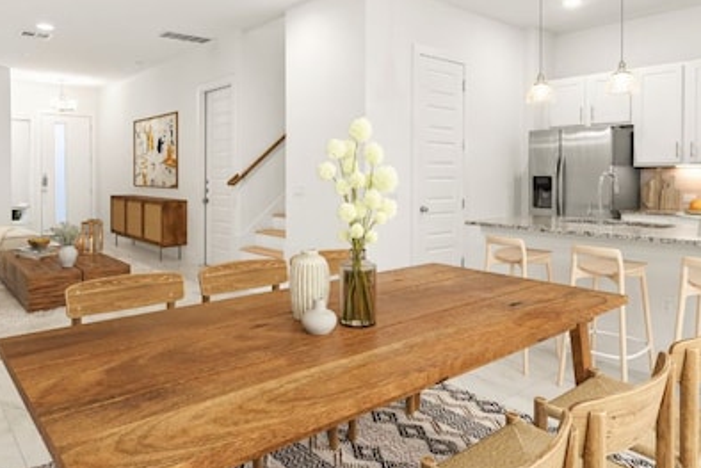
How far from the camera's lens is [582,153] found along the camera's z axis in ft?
18.3

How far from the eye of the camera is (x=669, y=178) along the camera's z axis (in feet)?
18.4

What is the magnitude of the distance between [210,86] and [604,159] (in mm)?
4726

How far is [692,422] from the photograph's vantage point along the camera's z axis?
1.49 meters

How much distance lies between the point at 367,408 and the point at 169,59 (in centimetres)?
758

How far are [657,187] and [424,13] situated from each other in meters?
3.06

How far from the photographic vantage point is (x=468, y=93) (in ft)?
17.7

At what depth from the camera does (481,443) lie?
1617 mm

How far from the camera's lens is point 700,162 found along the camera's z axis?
5092 millimetres

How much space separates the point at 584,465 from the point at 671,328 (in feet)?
8.97

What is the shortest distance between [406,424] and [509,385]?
0.84 m

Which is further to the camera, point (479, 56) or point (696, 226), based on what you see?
point (479, 56)

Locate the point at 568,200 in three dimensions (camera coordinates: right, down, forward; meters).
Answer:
(2.27, -0.37, 5.66)

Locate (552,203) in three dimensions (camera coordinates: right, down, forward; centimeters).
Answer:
(213, -34, 576)

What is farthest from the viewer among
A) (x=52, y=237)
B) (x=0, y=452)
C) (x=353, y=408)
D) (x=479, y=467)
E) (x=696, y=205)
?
(x=52, y=237)

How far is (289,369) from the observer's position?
1375 millimetres

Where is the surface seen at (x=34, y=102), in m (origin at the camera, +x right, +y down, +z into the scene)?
(-5.67, -2.38, 9.56)

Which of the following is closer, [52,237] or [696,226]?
[696,226]

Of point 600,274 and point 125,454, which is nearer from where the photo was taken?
point 125,454

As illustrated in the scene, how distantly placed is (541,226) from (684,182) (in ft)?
9.28

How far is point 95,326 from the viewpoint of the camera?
1.70 m

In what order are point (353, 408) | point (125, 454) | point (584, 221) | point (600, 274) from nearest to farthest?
1. point (125, 454)
2. point (353, 408)
3. point (600, 274)
4. point (584, 221)

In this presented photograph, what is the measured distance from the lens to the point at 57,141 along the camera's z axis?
9.92 m
